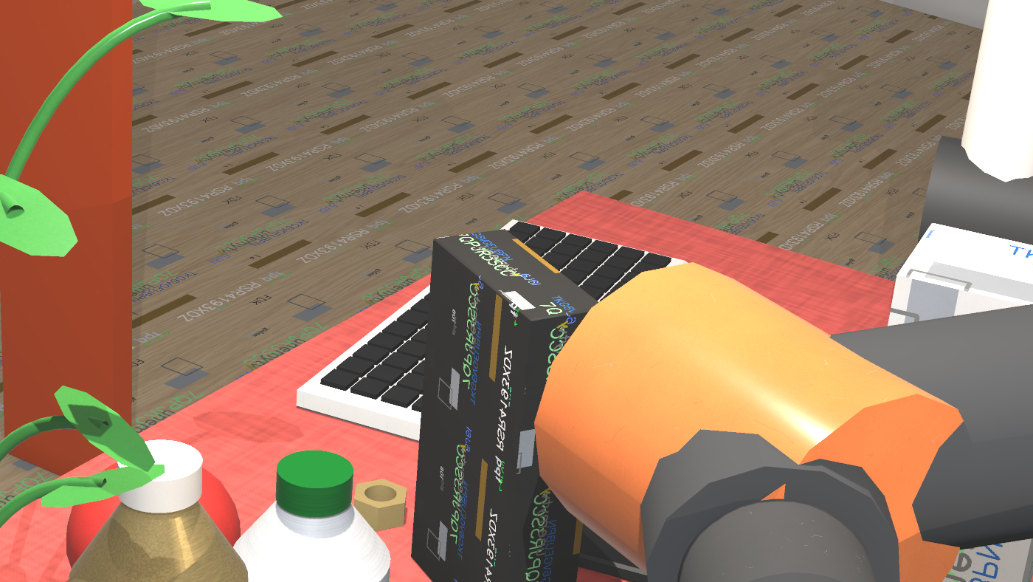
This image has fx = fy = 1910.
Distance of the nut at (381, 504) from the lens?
0.959 m from the camera.
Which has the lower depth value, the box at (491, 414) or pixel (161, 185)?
Closer: the box at (491, 414)
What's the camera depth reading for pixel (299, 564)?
0.740 m.
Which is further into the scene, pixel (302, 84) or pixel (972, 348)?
Pixel (302, 84) is farther.
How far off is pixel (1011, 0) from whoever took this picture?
It's roughly 1.003 m from the lens.
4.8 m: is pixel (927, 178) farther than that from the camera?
no
